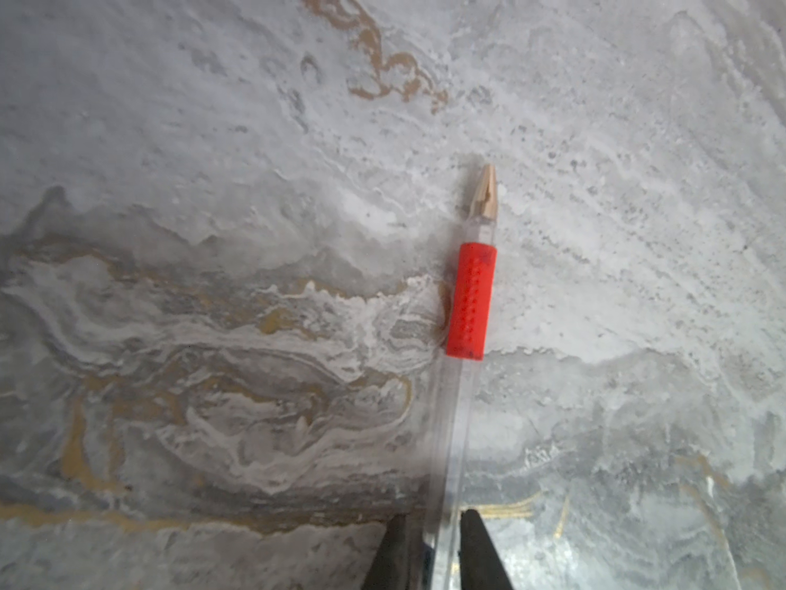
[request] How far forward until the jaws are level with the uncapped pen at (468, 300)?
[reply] 2.6 cm.
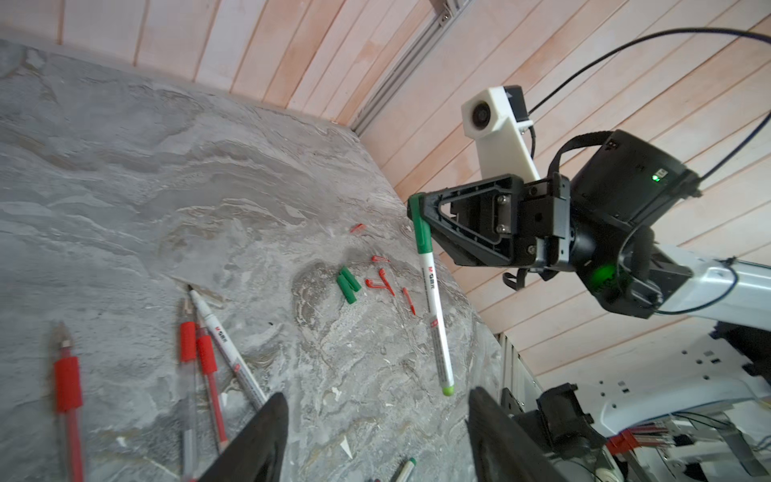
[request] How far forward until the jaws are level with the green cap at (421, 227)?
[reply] 10.5 cm.
